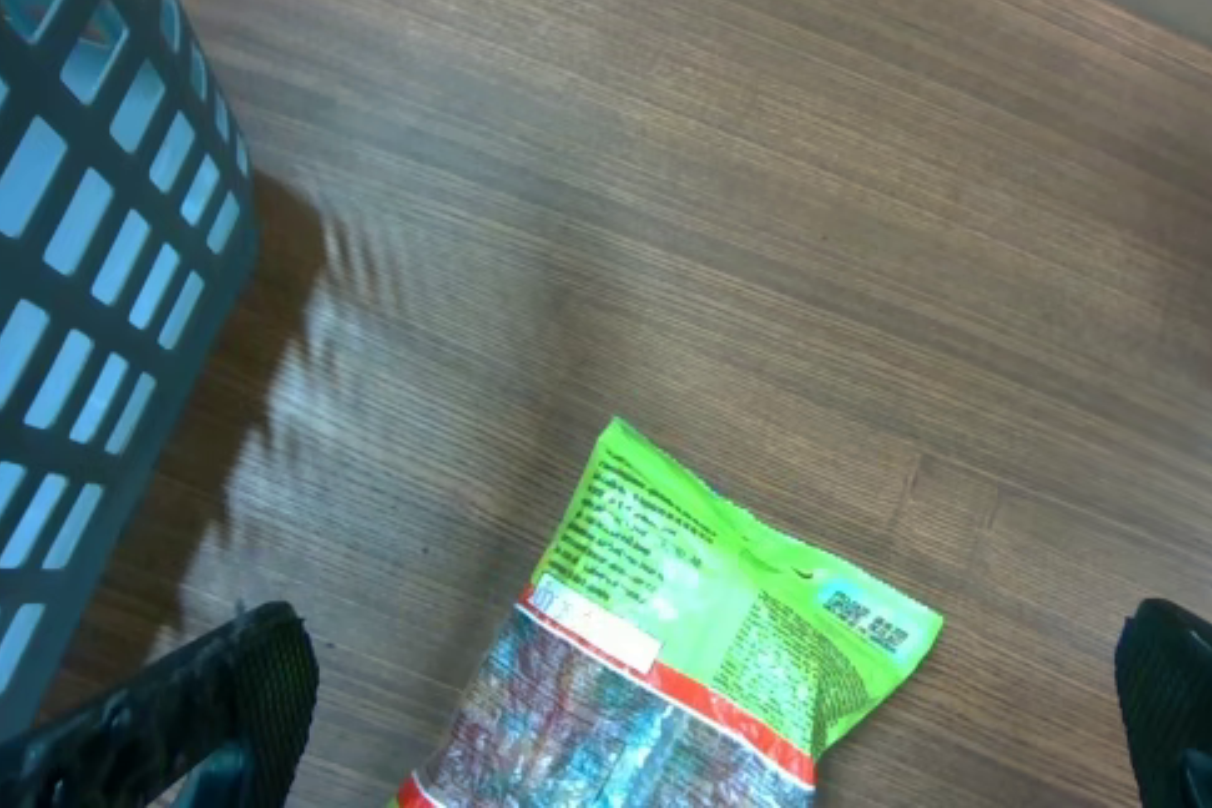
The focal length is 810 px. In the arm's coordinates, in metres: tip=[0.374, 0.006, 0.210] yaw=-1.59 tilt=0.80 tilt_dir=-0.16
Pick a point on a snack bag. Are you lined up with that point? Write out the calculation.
Snack bag: pixel (704, 647)
Going straight down, the gripper lands at: (633, 643)
Gap right in the picture ≈ 0.024 m
Gap up in the picture ≈ -0.002 m
Picture right, in the arm's axes = (cos(yaw), sin(yaw)) = (cos(-1.59), sin(-1.59)) = (-0.019, -1.000)
Picture up, in the arm's axes = (-sin(yaw), cos(yaw)) = (1.000, -0.019)
Move = gap right × picture right + gap up × picture up = 0.024 × (-0.019, -1.000) + (-0.002) × (1.000, -0.019) = (-0.002, -0.024) m
Target = tip + move = (0.374, 0.006) + (-0.002, -0.024) = (0.372, -0.018) m
Distance to move = √((-0.002)² + (-0.024)²) = 0.024 m
Lined up (within 0.02 m)? 0.024 ≥ 0.02, so no
